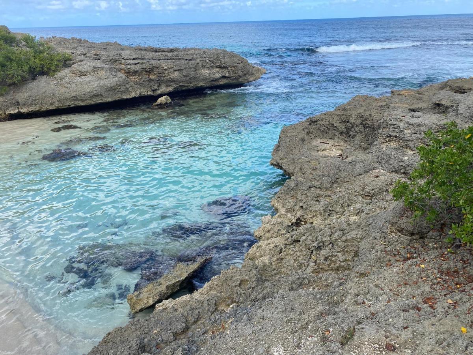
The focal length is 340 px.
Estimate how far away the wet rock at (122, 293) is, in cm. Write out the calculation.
Edges: (122, 284), (122, 300)
Actual size ≈ 29.9 cm
Size in pixels = 300 − 284 = 16 px
Distance from the camera = focal length × actual size ÷ size in pixels = 340 × 29.9 ÷ 16 = 635.4 cm
